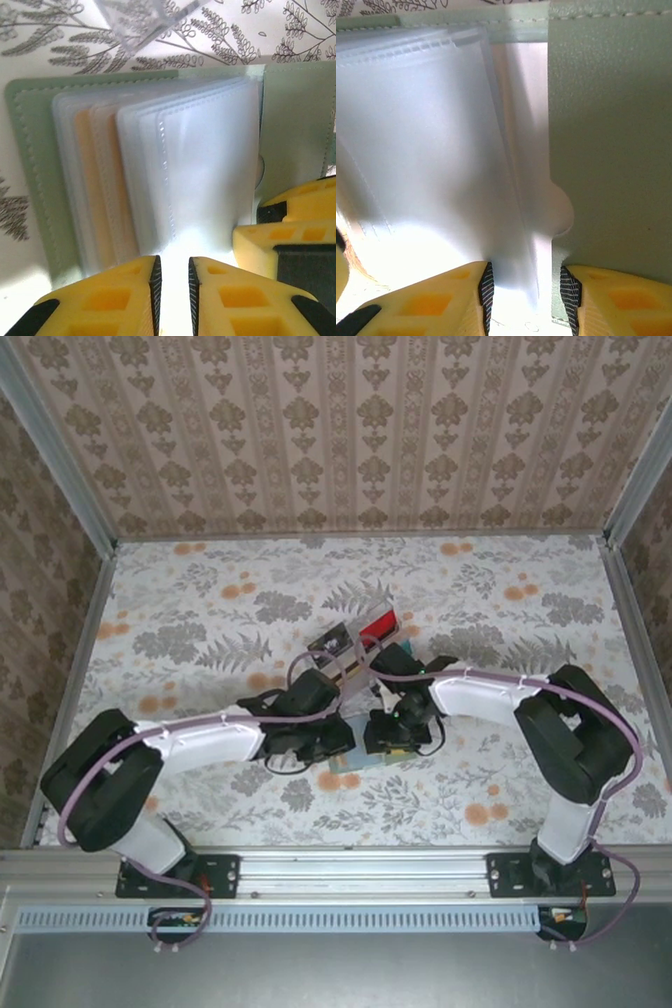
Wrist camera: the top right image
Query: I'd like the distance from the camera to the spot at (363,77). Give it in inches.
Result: The spot at (363,77) sits about 3.6 inches away.
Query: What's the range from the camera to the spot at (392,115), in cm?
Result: Roughly 9.5 centimetres.
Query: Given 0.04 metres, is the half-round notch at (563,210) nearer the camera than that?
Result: Nope.
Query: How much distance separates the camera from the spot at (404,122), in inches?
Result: I'd say 3.7 inches.
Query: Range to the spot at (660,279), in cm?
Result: That's 7.7 centimetres.
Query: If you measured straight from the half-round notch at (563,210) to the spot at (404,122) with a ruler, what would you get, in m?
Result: Roughly 0.059 metres in a straight line.
